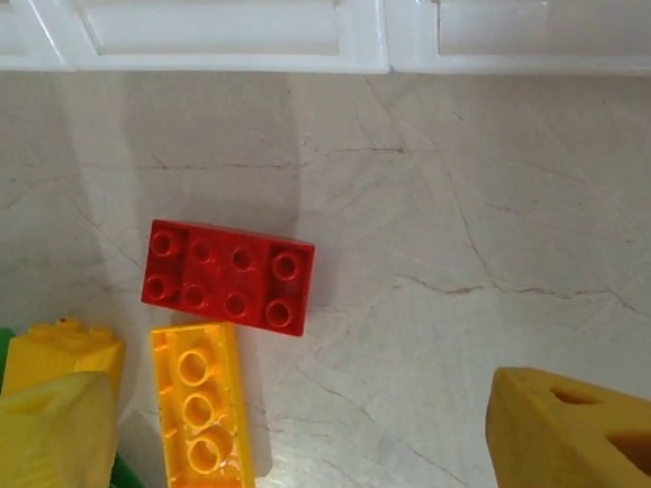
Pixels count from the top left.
Question: With col = 1 - int(2 * x / width), which index would the red brick @ (227, 277) get, column 0 or column 1?
Answer: Column 1.

Question: If I add a logo on one half, which half keeps it off the red brick @ (227, 277), left or right?
Answer: Right.

